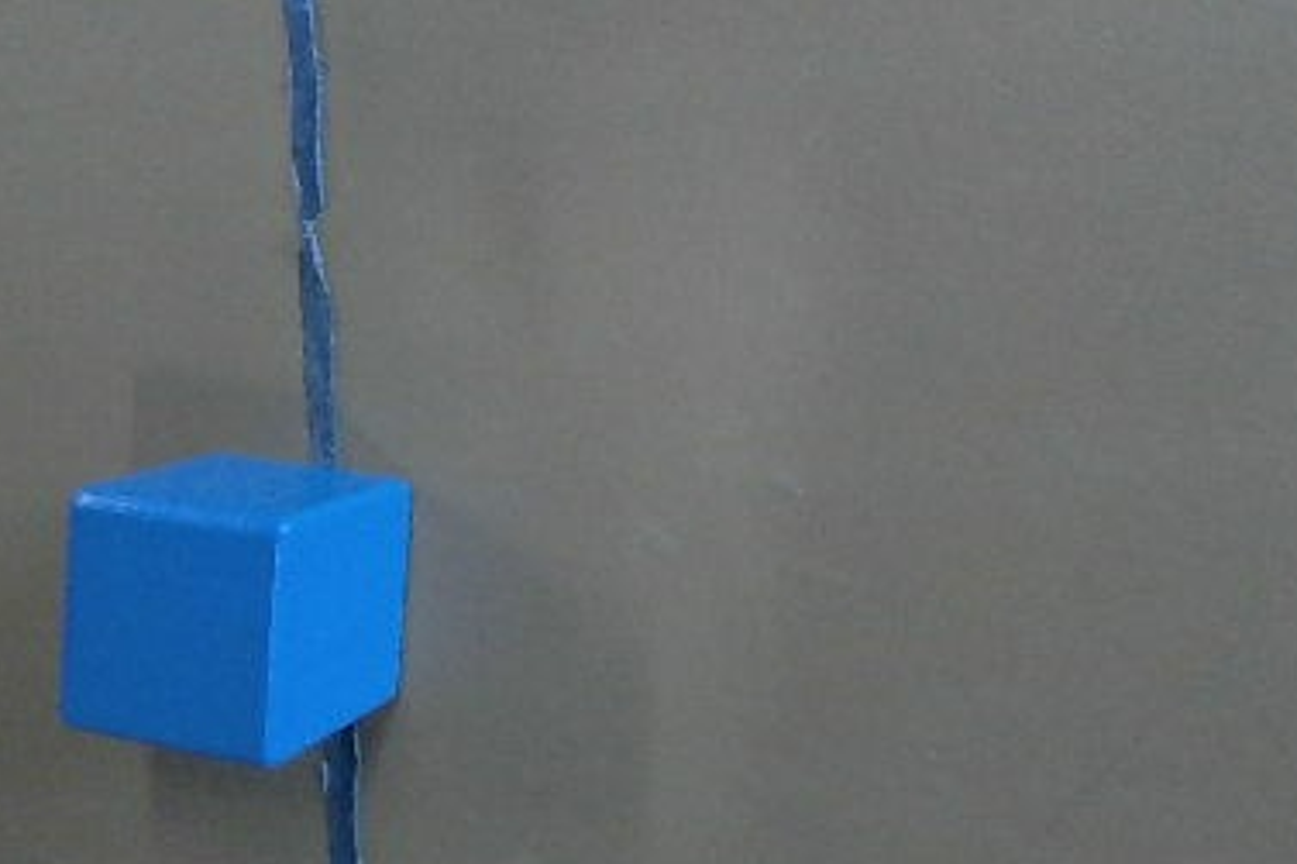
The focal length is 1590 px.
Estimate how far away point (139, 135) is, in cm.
36.6
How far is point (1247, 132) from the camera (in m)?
0.30
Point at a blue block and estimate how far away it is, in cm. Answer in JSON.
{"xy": [235, 586], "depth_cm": 30.7}
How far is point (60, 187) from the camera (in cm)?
37.2
